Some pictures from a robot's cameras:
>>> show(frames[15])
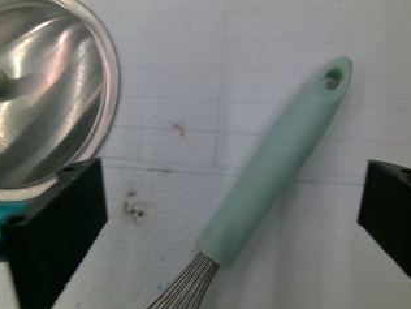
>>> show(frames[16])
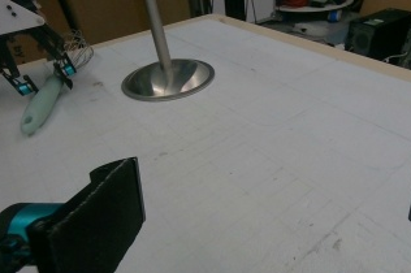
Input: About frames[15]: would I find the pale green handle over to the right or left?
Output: Right
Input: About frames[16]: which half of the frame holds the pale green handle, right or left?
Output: Left
